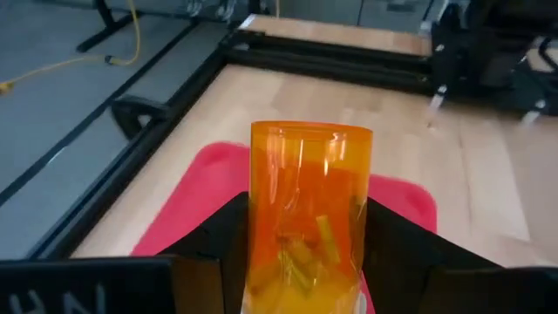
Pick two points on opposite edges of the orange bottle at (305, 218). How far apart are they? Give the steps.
Actual span: about 3.6 cm
Edge pixels: (250, 216), (365, 221)
Span in the image = sqrt((365 - 250)^2 + (221 - 216)^2) = 115 px
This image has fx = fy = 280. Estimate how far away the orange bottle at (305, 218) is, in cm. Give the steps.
Depth = focal length * actual span / span in the image = 280 * 3.6 / 115 = 8.8 cm
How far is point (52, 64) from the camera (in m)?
2.005
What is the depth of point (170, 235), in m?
0.203
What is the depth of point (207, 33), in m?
2.204
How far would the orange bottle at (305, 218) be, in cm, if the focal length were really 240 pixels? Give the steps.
Depth = focal length * actual span / span in the image = 240 * 3.6 / 115 = 7.5 cm
